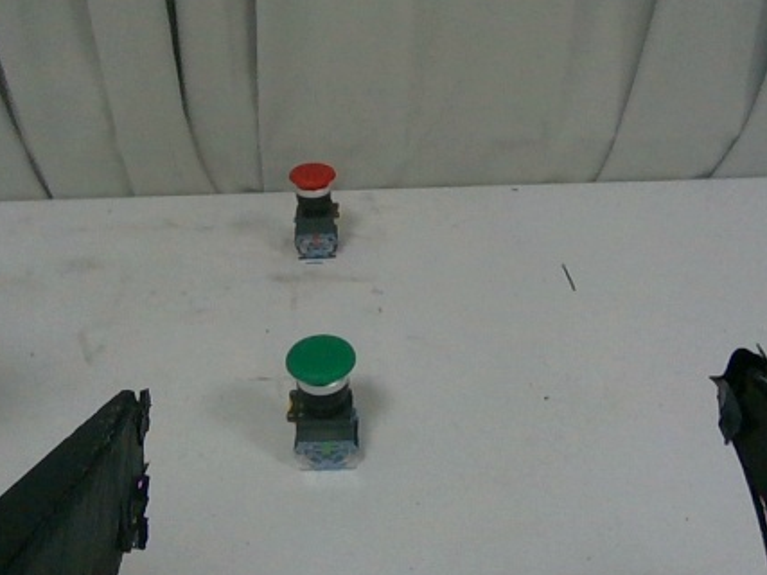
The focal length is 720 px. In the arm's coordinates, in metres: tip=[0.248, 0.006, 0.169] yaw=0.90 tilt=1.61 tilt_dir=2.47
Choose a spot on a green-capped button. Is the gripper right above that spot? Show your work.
Green-capped button: at (320, 360)
Where the gripper would land: below the picture
Offset right in the picture ≈ -0.031 m
Offset up in the picture ≈ 0.232 m
Picture right, in the arm's axes = (cos(yaw), sin(yaw)) = (cos(0.90), sin(0.90)) = (0.622, 0.783)
Picture up, in the arm's axes = (-sin(yaw), cos(yaw)) = (-0.783, 0.622)
Move = offset right × picture right + offset up × picture up = -0.031 × (0.622, 0.783) + 0.232 × (-0.783, 0.622) = (-0.201, 0.120) m
Target = tip + move = (0.248, 0.006) + (-0.201, 0.120) = (0.047, 0.126) m
Distance to move = √((-0.201)² + 0.120²) = 0.234 m
Lined up (within 0.02 m)? 0.234 ≥ 0.02, so no
